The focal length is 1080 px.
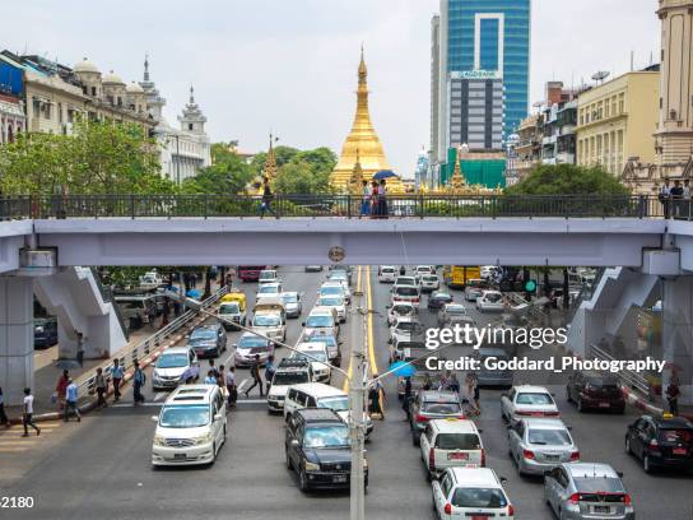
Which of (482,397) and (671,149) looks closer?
(482,397)

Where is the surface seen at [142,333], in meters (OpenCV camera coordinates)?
(-9.76, 3.50, 51.38)

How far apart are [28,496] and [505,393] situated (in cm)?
1637

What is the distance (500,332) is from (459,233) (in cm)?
900

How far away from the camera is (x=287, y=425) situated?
1042 inches

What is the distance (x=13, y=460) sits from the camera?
2626 centimetres

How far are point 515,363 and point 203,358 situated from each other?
1328cm

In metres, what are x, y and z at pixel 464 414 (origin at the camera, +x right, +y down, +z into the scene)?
(3.06, 4.02, 27.99)

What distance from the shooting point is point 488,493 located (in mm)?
19203

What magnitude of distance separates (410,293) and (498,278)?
28.5 feet

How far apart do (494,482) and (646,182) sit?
60.4 m

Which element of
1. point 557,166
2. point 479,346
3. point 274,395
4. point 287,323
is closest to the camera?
point 274,395

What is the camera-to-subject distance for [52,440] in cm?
2878

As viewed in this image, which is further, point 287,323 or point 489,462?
point 287,323

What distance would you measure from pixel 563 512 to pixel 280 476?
7.03 metres

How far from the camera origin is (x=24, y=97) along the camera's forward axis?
7568 cm

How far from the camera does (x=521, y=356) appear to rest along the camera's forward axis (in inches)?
1494

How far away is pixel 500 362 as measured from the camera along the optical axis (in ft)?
121

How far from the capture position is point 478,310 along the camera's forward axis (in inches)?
2263

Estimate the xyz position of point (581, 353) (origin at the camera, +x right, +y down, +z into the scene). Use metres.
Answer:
(8.86, 3.53, 40.65)

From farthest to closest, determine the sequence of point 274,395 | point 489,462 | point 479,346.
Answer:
point 479,346 > point 274,395 > point 489,462

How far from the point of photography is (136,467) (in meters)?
25.5

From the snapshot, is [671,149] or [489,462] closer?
[489,462]
